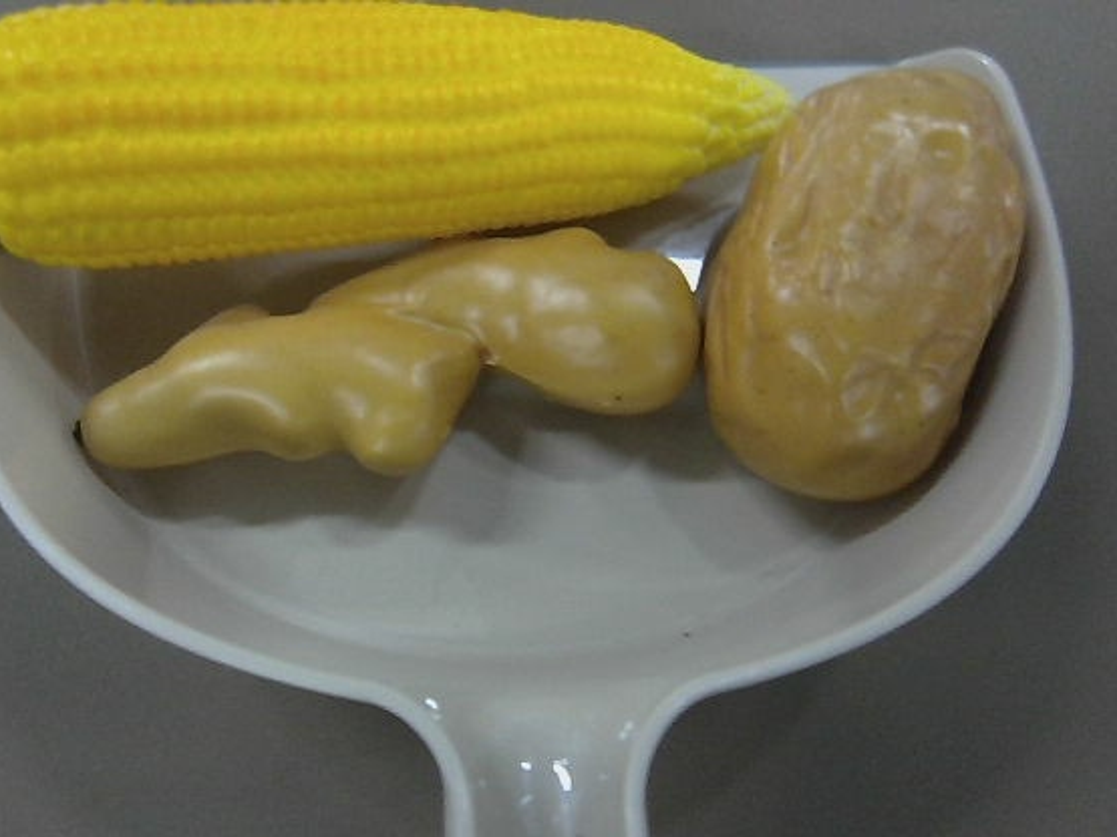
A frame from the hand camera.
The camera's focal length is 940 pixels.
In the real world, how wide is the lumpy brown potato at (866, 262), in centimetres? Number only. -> 5.1
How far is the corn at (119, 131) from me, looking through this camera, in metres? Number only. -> 0.174
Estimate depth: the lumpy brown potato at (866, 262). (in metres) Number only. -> 0.174
